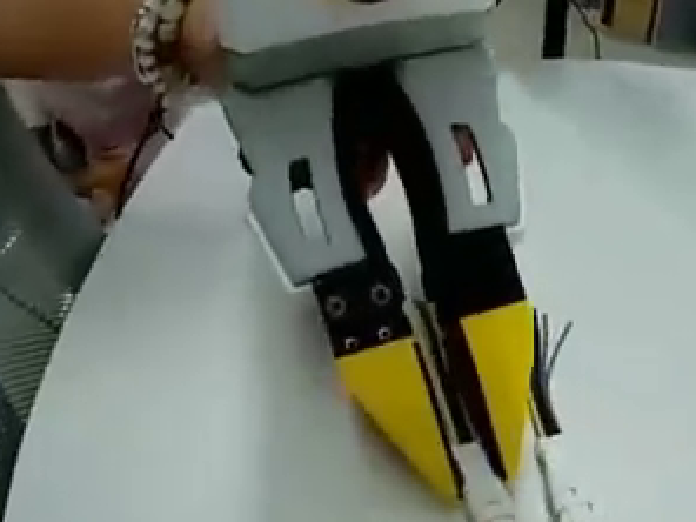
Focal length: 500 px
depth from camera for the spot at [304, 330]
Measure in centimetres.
About 21.4 centimetres.

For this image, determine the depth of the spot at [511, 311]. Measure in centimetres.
About 13.0 centimetres.

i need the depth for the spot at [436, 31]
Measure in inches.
About 5.3 inches.

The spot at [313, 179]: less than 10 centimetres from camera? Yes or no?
No.

